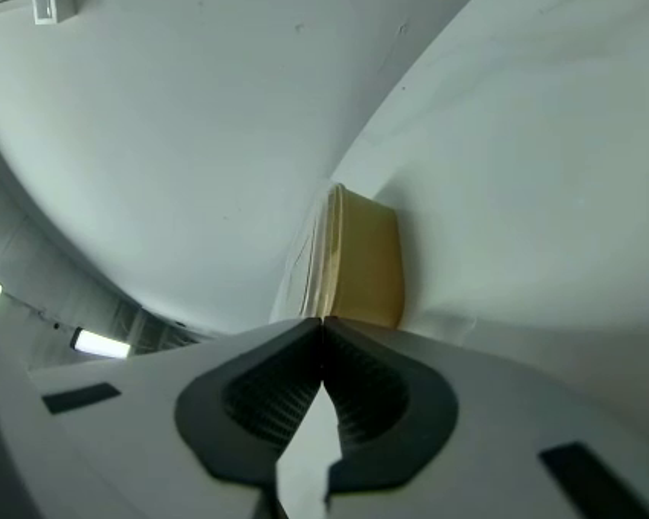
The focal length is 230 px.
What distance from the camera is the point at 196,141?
0.376 m

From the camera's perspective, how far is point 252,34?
20.6cm

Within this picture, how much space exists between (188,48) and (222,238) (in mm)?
563

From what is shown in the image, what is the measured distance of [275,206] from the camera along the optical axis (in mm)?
544

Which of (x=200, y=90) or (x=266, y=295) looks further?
(x=266, y=295)

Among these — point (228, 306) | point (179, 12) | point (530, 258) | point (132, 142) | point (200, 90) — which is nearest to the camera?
point (530, 258)

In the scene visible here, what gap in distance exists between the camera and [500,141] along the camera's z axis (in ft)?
0.287

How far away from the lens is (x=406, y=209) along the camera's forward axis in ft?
0.525

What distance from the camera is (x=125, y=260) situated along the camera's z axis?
1.080m

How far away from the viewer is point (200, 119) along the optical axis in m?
0.332

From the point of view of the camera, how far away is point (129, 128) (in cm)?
34.5

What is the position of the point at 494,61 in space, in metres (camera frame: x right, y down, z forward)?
(0.101, -0.107, 0.084)

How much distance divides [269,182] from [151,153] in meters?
0.287

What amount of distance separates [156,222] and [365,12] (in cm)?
81.6

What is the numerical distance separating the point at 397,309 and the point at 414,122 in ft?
0.493

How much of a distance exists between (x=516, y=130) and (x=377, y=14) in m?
0.257

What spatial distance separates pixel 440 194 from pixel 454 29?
150 mm

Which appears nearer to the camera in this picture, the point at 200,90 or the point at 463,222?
the point at 463,222

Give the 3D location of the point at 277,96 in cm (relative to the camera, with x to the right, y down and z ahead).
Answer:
(-7.4, -24.8, 29.3)

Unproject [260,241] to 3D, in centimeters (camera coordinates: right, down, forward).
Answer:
(-19.9, -5.1, 70.0)

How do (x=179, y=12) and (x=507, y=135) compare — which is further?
(x=179, y=12)

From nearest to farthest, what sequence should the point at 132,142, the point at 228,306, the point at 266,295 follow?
the point at 132,142 < the point at 266,295 < the point at 228,306

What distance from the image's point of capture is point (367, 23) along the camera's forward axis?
0.622ft
